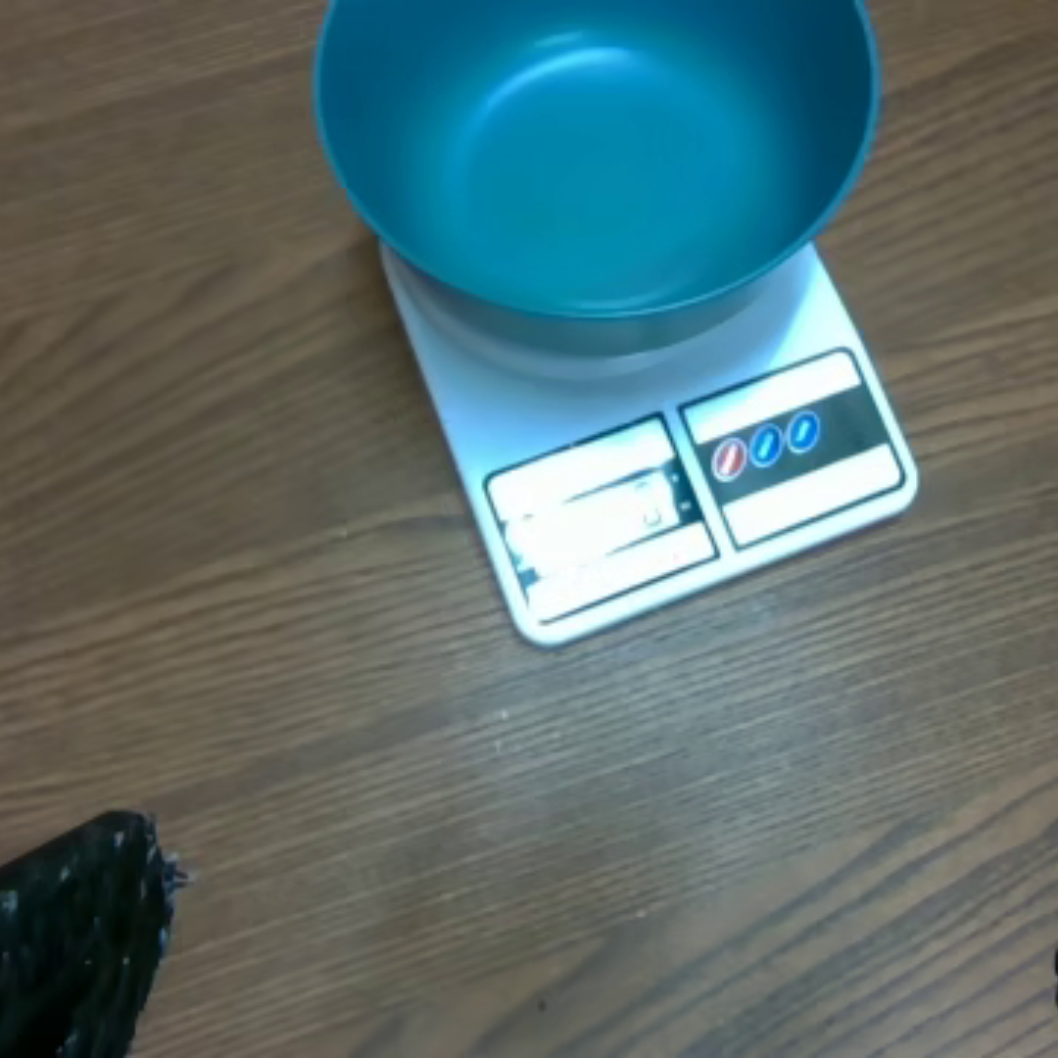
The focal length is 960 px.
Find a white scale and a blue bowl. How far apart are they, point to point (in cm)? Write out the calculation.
White scale: at (671, 465), depth ~ 33.5 cm
Blue bowl: at (601, 151), depth ~ 34.6 cm
Offset in the image plane ~ 11.8 cm
Depth offset = 34.6 - 33.5 = 1.1 cm
Distance = sqrt(offset in the image plane**2 + depth offset**2) = sqrt(11.8**2 + 1.1**2) = 11.9 cm
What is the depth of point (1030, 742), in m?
0.331
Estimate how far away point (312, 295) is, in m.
0.372
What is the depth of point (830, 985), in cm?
30.8
